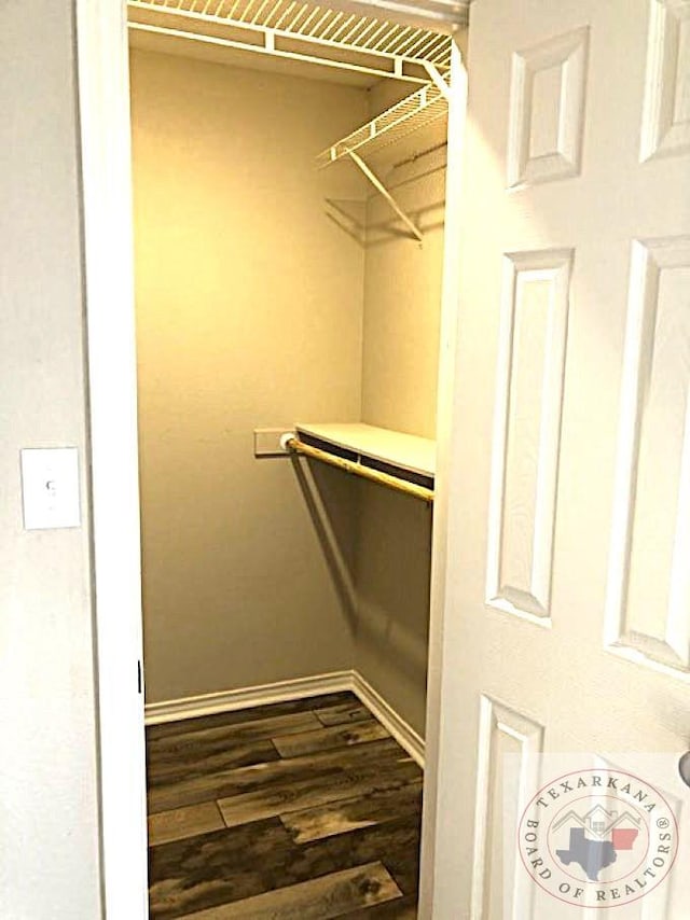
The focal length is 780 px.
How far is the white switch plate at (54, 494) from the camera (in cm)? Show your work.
Endpoints: (50, 448), (50, 530)
Actual span: about 12.1 cm
Span in pixels = 530 - 448 = 82 px
Depth = focal length * actual span / span in pixels = 780 * 12.1 / 82 = 115.1 cm
